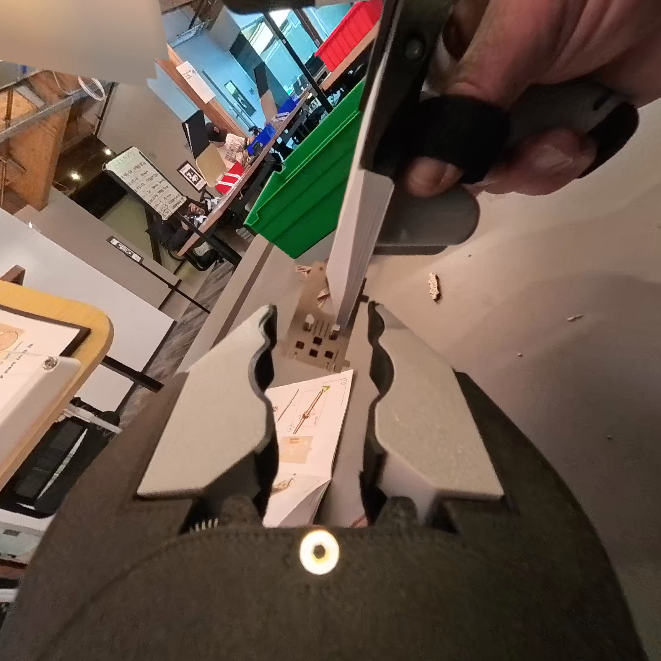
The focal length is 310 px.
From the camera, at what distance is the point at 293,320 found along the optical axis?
148mm

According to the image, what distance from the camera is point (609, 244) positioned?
0.18 metres

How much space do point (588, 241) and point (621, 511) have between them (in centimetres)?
15.0

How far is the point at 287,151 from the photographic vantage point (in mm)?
3460

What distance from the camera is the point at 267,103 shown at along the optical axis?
324.3 centimetres

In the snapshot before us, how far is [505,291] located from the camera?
21.1 centimetres

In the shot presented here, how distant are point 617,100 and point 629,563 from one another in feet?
0.59

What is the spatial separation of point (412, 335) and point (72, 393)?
31.3 centimetres

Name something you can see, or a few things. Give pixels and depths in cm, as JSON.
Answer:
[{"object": "flat wooden model plate", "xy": [312, 343], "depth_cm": 14.8}, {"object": "green bin", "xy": [304, 182], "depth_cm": 43.8}, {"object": "wooden scrap", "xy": [434, 285], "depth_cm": 25.4}]

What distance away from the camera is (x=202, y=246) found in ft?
10.26

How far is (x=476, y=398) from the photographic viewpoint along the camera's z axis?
3.30 inches

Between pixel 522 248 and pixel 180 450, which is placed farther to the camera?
pixel 522 248

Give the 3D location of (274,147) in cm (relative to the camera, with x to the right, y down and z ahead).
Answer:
(-60.9, -196.3, 335.5)

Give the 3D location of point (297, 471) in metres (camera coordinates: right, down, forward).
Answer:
(-0.026, 0.109, 0.235)

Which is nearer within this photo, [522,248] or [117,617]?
[117,617]

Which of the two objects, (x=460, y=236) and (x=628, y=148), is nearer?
(x=460, y=236)

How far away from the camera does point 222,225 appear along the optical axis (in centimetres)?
250.7

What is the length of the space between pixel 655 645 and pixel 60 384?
0.38 metres
